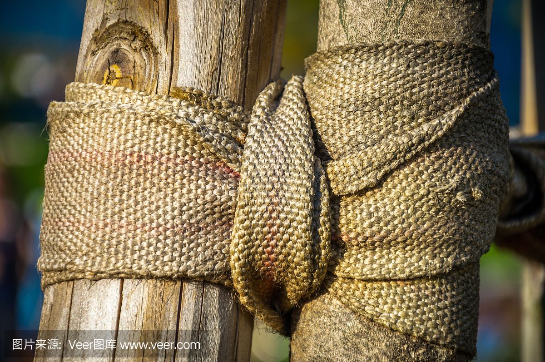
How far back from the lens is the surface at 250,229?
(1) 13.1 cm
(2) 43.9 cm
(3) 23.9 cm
(3) 23.9 cm
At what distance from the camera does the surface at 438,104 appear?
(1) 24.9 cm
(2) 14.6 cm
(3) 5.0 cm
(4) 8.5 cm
(1) 24.9 cm
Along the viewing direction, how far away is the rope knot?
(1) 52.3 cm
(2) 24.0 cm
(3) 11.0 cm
(2) 24.0 cm
